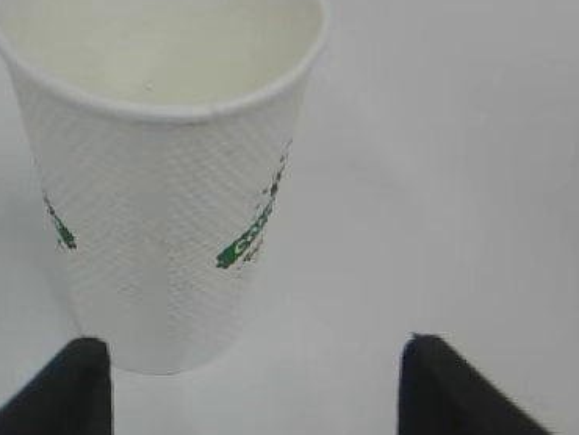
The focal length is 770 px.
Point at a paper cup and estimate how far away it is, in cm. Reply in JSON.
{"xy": [157, 140], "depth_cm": 16.4}
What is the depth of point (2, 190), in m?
0.306
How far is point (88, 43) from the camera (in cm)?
22.6
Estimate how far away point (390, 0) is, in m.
0.453
